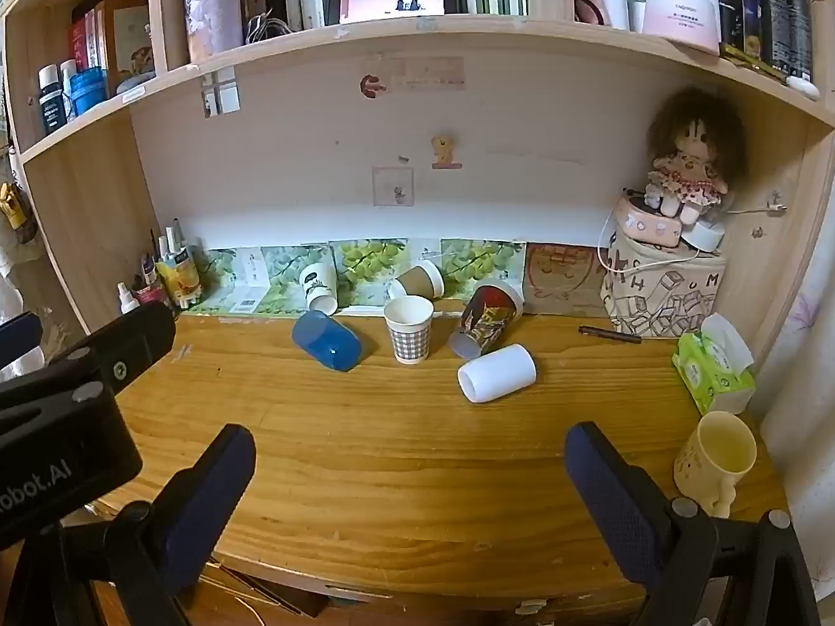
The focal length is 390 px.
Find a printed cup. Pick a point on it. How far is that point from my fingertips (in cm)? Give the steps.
Where the fingertips would meet: at (414, 423), depth ≈ 12.9 cm
Printed cup: at (410, 313), depth ≈ 54.8 cm
Ahead = object depth − fingertip depth = 54.8 − 12.9 = 41.9 cm
Right of the fingertips ≈ -0.2 cm
Down from the fingertips ≈ -4.0 cm
Total distance = √(ahead² + right² + down²) = √(41.9² + (-0.2)² + (-4.0)²) = 42.1 cm
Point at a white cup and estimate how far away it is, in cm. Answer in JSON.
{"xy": [316, 277], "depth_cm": 67.4}
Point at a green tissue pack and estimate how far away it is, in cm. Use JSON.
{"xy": [713, 359], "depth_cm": 42.7}
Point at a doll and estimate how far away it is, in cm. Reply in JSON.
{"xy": [695, 139], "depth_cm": 41.2}
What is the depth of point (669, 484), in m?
0.36
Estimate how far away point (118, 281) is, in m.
0.60
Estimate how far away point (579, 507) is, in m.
0.36
